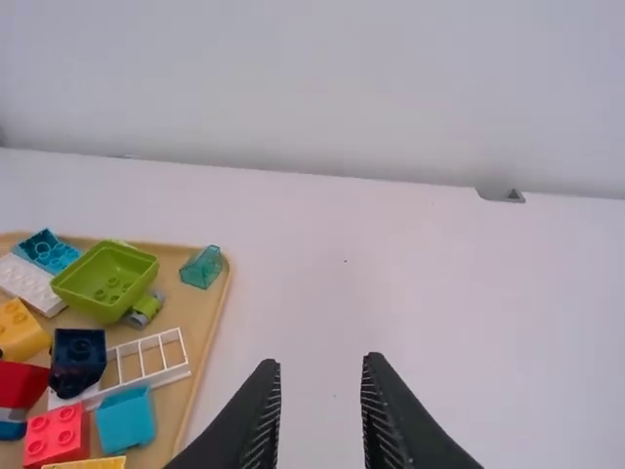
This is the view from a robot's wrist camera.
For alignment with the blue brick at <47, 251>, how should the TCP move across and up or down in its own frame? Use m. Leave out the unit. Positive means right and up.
-0.279, -0.109
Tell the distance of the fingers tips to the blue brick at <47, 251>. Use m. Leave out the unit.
0.403
